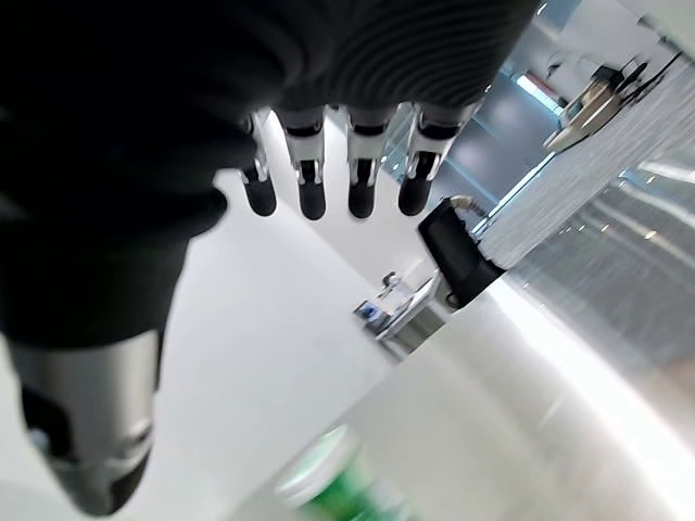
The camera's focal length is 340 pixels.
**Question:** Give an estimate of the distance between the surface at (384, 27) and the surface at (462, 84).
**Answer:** ~0.03 m

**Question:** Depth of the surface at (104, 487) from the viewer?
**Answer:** The depth is 0.07 m.

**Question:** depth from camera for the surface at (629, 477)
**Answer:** 0.24 m from the camera.

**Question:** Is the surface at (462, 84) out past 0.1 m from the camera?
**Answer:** No

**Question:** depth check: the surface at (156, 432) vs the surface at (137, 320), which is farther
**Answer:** I think the surface at (156, 432).

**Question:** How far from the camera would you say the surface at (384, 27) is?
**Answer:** That's 0.06 m.

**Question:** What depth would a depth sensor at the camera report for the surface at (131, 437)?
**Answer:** I'd say 0.07 m.

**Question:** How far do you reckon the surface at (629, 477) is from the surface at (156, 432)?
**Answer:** Close to 0.67 m.

